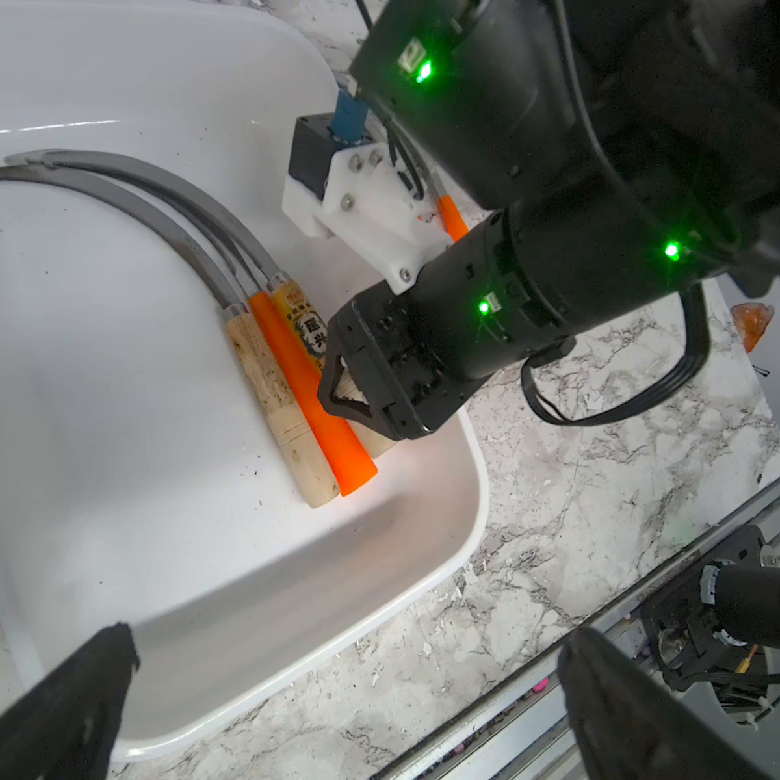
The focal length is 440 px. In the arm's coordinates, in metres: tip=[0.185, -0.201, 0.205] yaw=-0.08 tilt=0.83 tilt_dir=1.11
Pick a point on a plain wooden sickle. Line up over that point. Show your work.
Plain wooden sickle: at (285, 405)
Spot straight below the gripper: (218, 574)
Offset right in the picture: about 0.032 m
Offset up in the picture: about 0.096 m
Picture right, in the arm's axes = (cos(yaw), sin(yaw)) = (cos(-0.08), sin(-0.08)) = (0.997, -0.080)
Picture up, in the arm's axes = (-sin(yaw), cos(yaw)) = (0.080, 0.997)
Move = offset right * picture right + offset up * picture up = 0.032 * (0.997, -0.080) + 0.096 * (0.080, 0.997) = (0.040, 0.093) m
Goal = tip + move = (0.185, -0.201) + (0.040, 0.093) = (0.225, -0.108) m
Distance to move = sqrt(0.040^2 + 0.093^2) = 0.101 m
Lined up before moving (within 0.02 m)? 0.101 >= 0.02, so no
